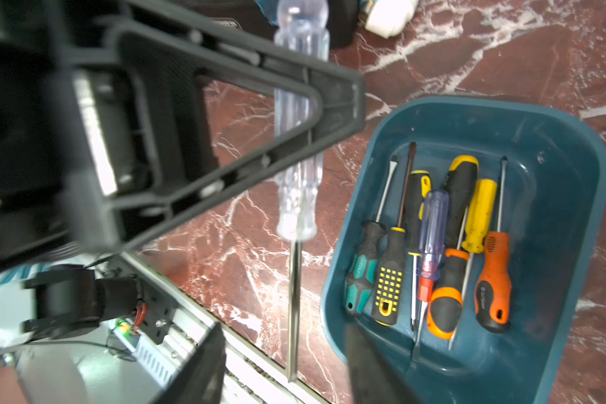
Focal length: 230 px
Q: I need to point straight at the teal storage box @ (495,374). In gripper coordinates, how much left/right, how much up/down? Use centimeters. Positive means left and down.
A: [-19, 13]
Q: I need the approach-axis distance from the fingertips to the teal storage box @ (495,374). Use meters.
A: 0.06
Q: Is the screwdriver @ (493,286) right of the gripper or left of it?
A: right
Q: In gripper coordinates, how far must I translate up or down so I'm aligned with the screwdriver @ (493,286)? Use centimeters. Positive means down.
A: 7
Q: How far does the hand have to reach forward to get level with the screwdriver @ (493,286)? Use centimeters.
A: 10
